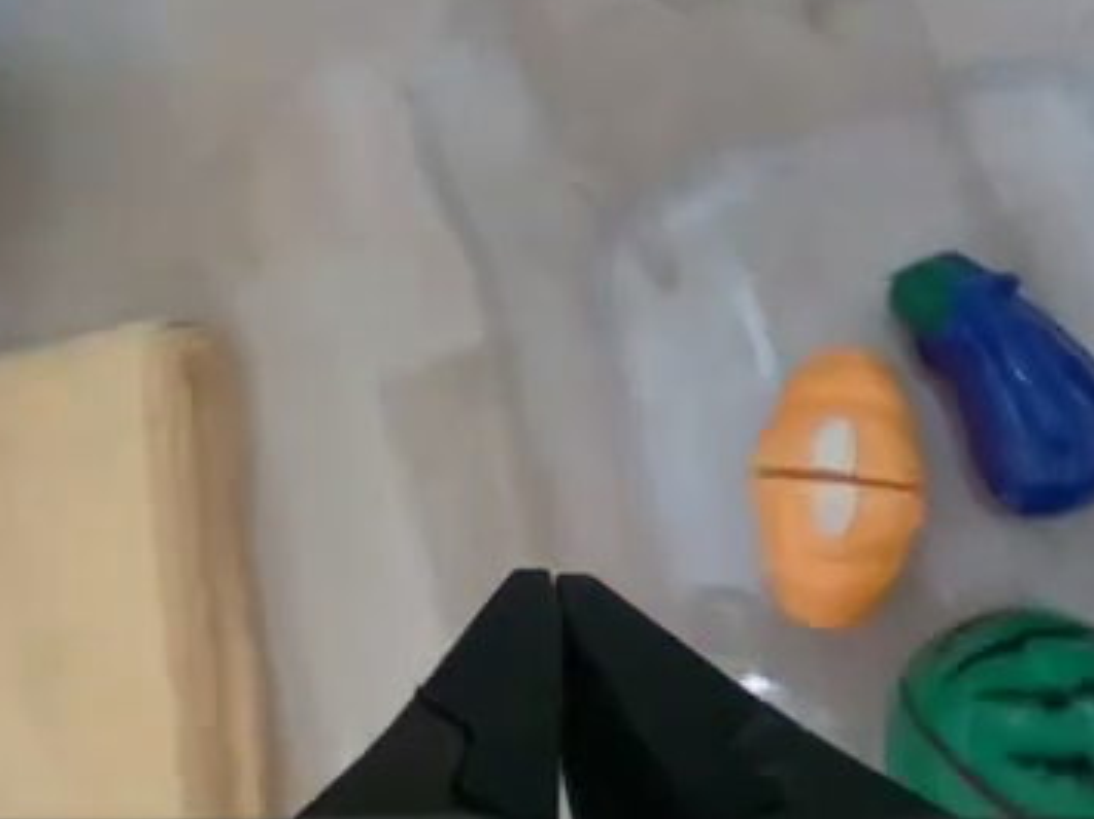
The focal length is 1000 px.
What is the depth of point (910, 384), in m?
0.26
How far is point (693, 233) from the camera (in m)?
0.28
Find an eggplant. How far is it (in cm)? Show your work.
Location: (1036, 400)
Edge pixels: (953, 253), (1085, 505)
Span in the image = √((1085 − 953)² + (505 − 253)²) = 284 px
Physical span ≈ 6.7 cm
Distance from the camera = focal length × physical span / span in the image = 1000 × 6.7 / 284 = 23.6 cm
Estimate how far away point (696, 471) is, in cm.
28.0
